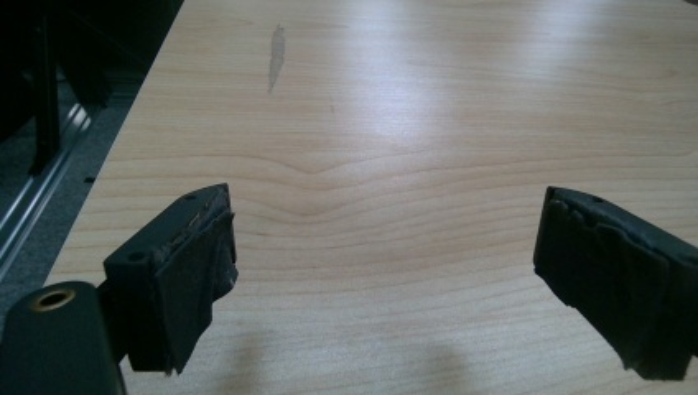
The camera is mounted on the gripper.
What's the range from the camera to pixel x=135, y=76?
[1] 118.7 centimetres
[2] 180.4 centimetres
1
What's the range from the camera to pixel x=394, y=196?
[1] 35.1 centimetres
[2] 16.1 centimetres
2
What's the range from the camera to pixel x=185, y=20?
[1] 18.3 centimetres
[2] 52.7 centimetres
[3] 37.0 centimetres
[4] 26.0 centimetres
4
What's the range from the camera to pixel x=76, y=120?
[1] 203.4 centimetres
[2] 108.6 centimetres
2
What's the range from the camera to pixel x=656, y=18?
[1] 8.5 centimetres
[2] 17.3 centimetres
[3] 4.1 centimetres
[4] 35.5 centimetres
4
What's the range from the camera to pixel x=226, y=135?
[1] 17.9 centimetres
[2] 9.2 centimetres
1
